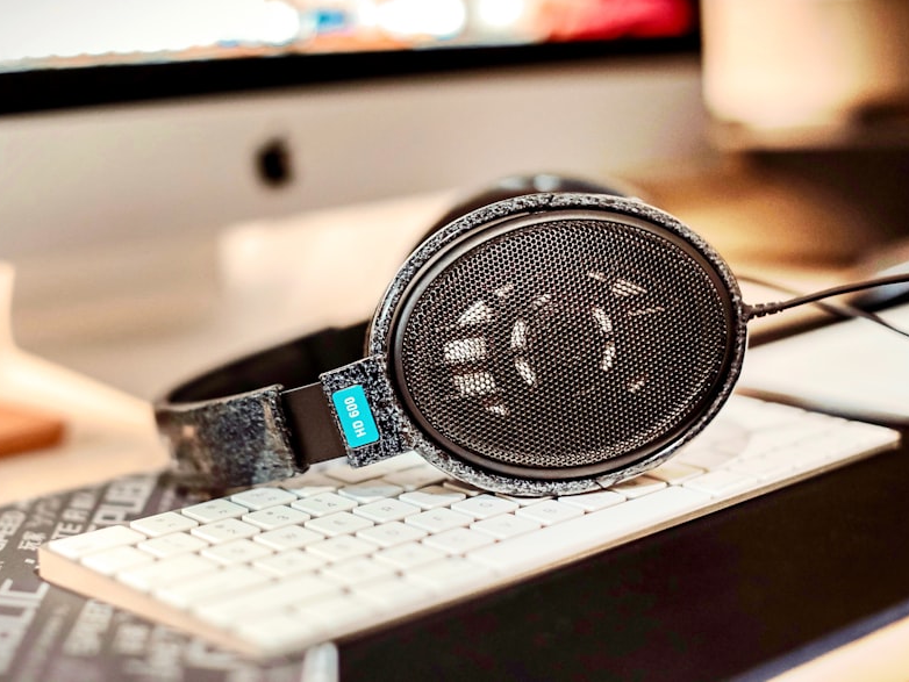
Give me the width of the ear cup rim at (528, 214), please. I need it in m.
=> 0.087 m
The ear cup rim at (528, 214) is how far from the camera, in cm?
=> 42.8 cm
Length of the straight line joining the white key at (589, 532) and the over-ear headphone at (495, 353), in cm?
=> 5.8 cm
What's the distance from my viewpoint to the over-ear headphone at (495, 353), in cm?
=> 43.2 cm
